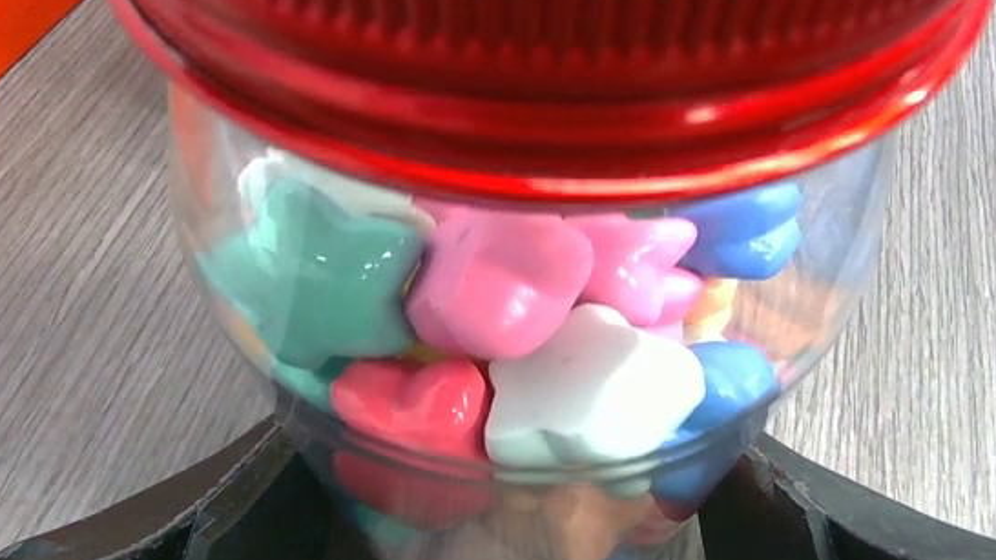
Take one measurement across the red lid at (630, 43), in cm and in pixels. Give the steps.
Actual span: about 6.5 cm
Edges: (141, 43), (973, 43)
Span in pixels = 973 - 141 = 832 px
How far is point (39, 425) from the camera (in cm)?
15.0
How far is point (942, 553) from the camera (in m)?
0.070
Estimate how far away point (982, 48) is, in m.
0.233
